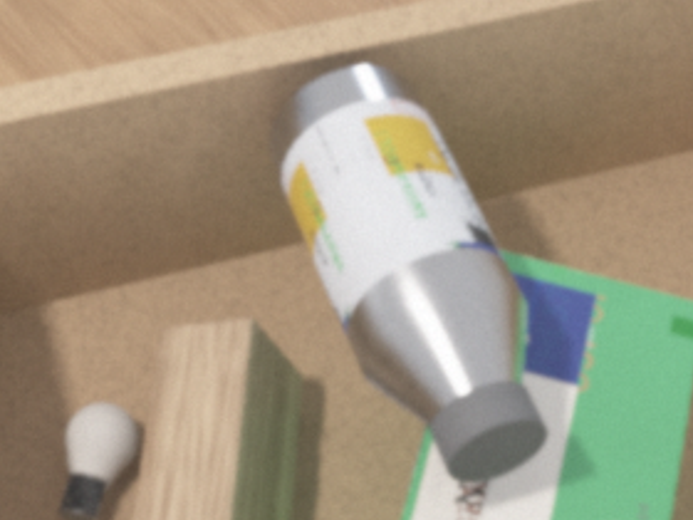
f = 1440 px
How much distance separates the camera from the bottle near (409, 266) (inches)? 15.9in
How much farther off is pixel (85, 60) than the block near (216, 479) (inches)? 6.0in
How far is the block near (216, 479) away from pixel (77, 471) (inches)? 2.6in
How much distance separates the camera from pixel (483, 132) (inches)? 20.6in
